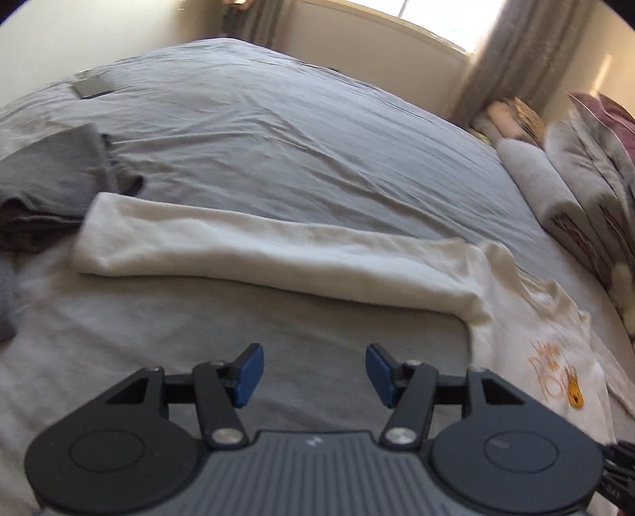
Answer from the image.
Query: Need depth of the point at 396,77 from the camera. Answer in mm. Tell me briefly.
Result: Along the camera's viewing axis, the point at 396,77 is 1858 mm out.
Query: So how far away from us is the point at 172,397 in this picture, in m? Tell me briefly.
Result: From where the picture was taken, the point at 172,397 is about 0.085 m away.
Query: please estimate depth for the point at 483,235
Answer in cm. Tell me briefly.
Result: From the viewpoint of this photo, the point at 483,235 is 42.5 cm away.
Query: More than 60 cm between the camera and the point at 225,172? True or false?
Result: False.
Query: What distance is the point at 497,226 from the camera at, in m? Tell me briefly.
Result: In this image, the depth of the point at 497,226 is roughly 0.475 m.
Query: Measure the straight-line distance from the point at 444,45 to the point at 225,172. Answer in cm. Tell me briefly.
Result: The point at 444,45 and the point at 225,172 are 237.1 cm apart.
